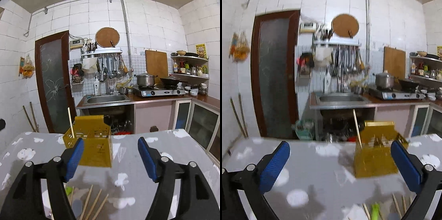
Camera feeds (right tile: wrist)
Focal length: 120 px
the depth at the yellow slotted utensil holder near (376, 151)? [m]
0.303 metres
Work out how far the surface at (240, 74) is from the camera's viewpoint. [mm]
1279 millimetres
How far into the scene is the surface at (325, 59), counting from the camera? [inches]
51.0 inches
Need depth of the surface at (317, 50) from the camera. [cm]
123.0 centimetres
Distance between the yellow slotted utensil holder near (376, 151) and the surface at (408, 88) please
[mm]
1409 millimetres
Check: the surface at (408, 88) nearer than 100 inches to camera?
yes
